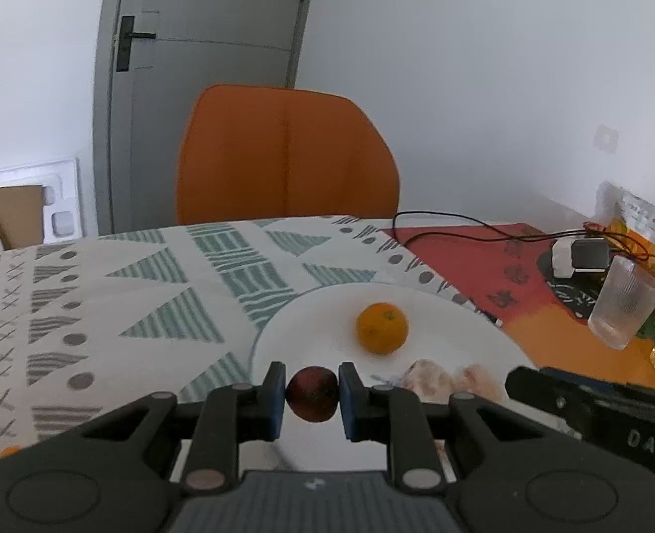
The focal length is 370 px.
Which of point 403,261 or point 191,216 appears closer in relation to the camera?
point 403,261

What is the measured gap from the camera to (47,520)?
3.6 cm

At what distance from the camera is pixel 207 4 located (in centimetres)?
115.8

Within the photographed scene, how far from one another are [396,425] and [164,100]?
1554 millimetres

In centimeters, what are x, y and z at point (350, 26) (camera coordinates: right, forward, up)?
(9.3, 117.3, 90.3)

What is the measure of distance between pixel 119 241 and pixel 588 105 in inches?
34.01

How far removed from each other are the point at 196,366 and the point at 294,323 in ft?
0.237

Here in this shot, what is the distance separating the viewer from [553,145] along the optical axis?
674 millimetres

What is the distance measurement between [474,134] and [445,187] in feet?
0.574

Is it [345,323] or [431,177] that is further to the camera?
[431,177]

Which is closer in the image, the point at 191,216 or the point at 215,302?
the point at 215,302

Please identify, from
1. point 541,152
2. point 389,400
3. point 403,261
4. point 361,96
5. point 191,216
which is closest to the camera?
point 389,400

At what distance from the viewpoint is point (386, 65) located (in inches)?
42.11

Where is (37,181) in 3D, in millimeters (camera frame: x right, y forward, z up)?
(-1152, 1111, 358)

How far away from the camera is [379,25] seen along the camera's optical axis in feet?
3.455

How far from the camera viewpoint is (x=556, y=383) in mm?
144

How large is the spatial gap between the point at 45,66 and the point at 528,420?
161.7 centimetres

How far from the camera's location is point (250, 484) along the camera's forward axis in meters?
0.056

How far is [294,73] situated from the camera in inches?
59.91

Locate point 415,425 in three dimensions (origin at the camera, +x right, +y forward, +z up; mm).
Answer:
(21, 79, -37)

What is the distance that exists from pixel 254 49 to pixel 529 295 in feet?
4.801

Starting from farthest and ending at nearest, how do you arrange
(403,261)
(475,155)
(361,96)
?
(361,96)
(475,155)
(403,261)

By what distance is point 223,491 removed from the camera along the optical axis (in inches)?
2.14
